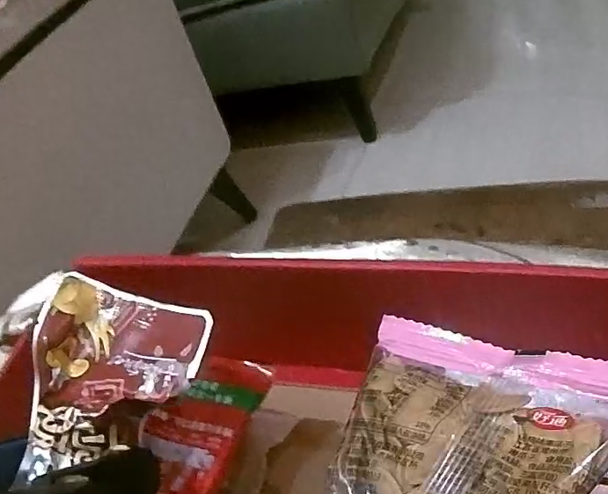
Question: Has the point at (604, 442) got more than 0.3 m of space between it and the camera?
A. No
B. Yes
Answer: A

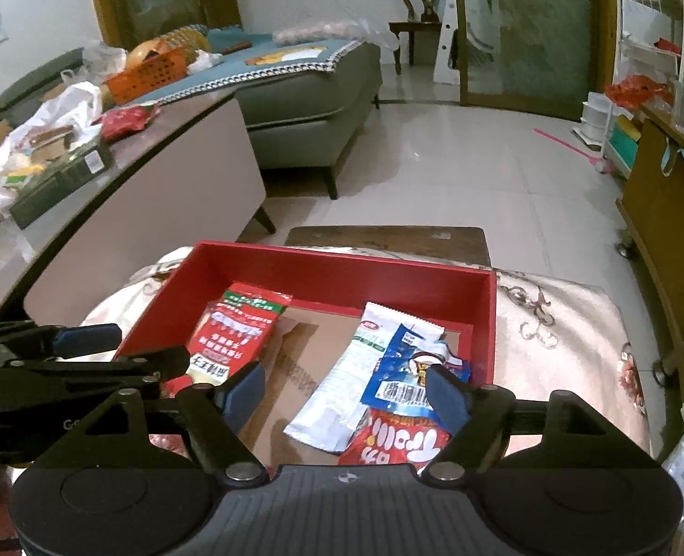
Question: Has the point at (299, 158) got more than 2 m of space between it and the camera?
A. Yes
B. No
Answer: B

